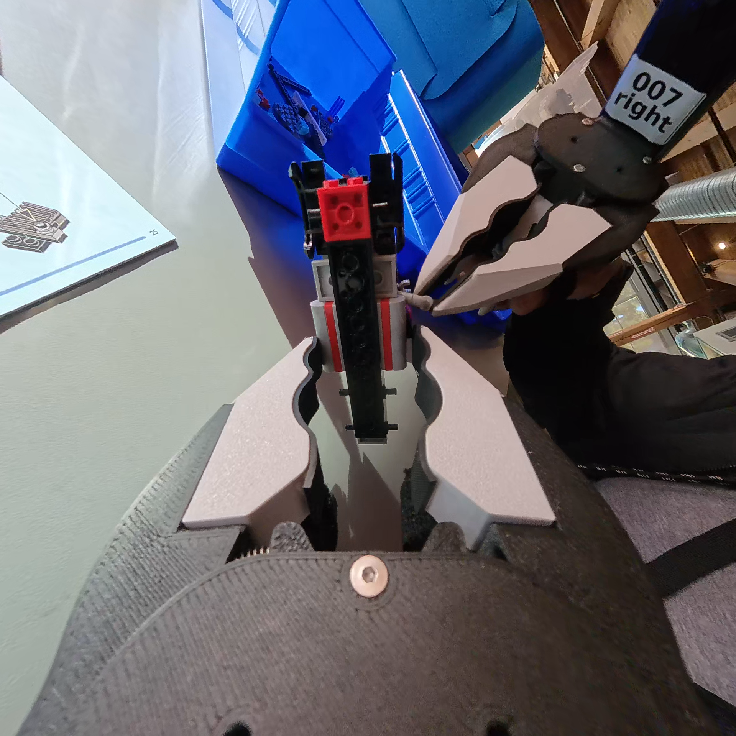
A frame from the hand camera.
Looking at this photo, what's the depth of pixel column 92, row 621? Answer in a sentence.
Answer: From where the picture was taken, pixel column 92, row 621 is about 0.049 m away.
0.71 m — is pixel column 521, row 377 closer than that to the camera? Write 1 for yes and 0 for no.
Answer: 1
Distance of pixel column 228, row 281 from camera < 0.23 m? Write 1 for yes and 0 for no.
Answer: 1
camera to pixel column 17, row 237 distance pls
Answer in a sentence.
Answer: Pixel column 17, row 237 has a depth from the camera of 0.110 m.
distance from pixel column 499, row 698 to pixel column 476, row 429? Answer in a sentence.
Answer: Taking depth into account, pixel column 499, row 698 and pixel column 476, row 429 are 0.052 m apart.
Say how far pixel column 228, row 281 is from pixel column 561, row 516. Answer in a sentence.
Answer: Pixel column 561, row 516 lies at a distance from pixel column 228, row 281 of about 0.180 m.
